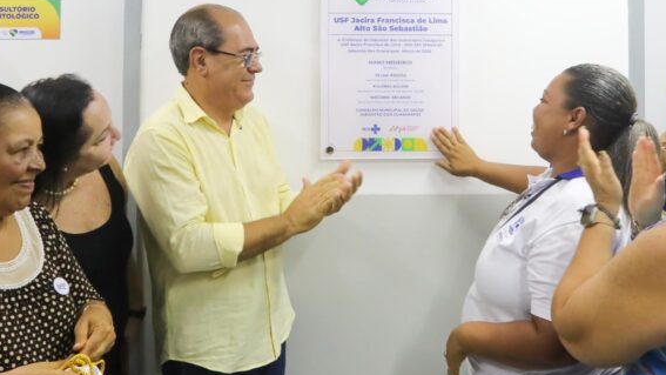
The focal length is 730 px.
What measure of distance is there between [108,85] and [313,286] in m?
1.00

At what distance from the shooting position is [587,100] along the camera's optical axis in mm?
1790

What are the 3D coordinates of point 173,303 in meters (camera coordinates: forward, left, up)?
(2.03, 0.44, -0.32)

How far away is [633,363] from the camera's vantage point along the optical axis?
55.8 inches

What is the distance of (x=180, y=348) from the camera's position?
2000mm

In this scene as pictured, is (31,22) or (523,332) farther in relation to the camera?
(31,22)

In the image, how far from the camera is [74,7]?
2.53 m

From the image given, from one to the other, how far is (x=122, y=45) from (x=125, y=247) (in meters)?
0.82

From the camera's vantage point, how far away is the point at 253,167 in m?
2.14

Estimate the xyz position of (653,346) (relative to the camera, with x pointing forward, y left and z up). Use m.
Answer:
(1.27, -0.57, -0.28)

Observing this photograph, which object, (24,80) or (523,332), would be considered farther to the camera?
(24,80)

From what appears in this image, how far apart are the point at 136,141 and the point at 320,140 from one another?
647 millimetres

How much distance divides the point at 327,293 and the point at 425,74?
0.81 meters

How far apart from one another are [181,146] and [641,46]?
160 centimetres

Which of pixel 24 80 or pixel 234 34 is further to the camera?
pixel 24 80

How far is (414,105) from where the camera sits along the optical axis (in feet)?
7.99

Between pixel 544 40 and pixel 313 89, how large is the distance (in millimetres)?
803

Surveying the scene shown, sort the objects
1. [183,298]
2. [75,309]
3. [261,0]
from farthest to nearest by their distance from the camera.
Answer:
[261,0], [183,298], [75,309]

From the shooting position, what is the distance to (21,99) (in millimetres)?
1462

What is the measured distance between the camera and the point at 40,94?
6.26 feet

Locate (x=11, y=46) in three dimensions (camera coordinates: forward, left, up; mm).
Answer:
(2545, 1111, 487)

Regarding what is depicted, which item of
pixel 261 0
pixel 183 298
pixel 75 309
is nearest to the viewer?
pixel 75 309

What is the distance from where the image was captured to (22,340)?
1397mm
